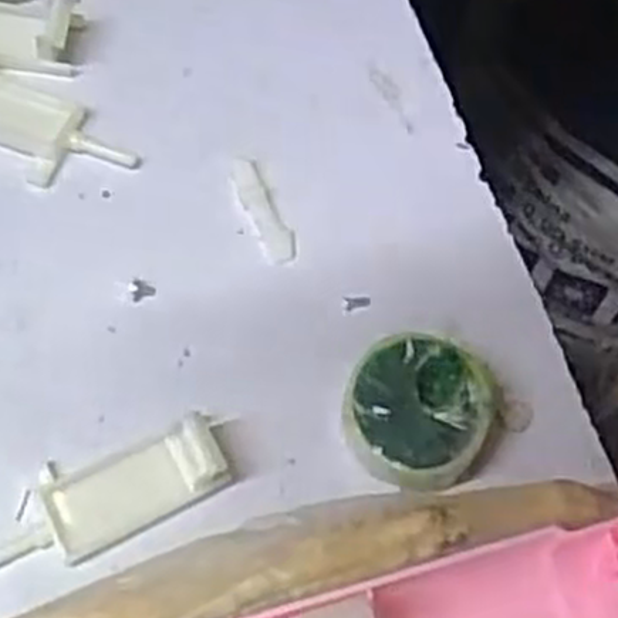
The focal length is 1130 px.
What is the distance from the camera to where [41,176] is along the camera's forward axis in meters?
0.294

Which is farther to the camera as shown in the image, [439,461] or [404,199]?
[404,199]

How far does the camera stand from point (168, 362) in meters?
0.275

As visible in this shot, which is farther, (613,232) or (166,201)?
(613,232)

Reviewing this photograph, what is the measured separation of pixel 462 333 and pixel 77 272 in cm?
9.8

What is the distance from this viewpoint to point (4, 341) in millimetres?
276

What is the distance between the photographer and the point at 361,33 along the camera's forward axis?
322mm

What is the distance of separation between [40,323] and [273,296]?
58 mm

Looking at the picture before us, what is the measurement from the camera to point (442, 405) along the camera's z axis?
0.260 m

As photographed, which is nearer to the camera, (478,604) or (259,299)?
(478,604)

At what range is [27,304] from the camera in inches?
11.01

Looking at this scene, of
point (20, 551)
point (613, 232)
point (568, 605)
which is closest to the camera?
point (568, 605)

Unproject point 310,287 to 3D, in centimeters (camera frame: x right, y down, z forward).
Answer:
(0.0, -0.6, 28.7)

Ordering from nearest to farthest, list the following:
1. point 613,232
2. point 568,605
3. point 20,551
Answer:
point 568,605, point 20,551, point 613,232

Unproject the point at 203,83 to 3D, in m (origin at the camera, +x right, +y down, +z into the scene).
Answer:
(-0.029, -0.063, 0.309)

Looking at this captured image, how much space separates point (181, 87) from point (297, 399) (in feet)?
0.315

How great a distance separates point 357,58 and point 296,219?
0.184 ft

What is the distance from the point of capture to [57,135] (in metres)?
0.296

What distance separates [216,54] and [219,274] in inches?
2.70

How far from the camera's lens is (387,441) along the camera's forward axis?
0.835 feet

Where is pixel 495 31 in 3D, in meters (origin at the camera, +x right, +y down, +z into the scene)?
(0.123, -0.183, 0.738)

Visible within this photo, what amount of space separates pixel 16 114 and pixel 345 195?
0.092 metres

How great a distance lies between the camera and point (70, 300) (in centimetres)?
28.1
